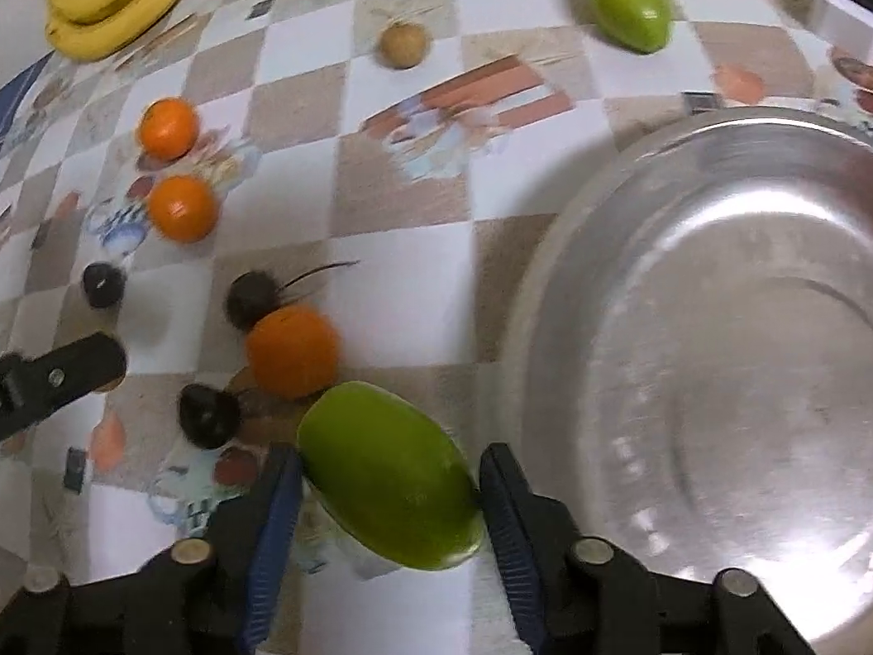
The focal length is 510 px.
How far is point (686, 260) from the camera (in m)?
0.171
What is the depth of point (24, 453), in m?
0.262
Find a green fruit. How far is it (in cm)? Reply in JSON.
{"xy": [389, 475], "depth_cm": 11.5}
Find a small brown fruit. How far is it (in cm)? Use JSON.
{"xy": [403, 43], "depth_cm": 23.5}
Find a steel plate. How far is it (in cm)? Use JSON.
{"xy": [761, 349], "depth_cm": 15.3}
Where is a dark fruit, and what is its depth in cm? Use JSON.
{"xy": [206, 413], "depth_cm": 20.1}
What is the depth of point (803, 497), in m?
0.130
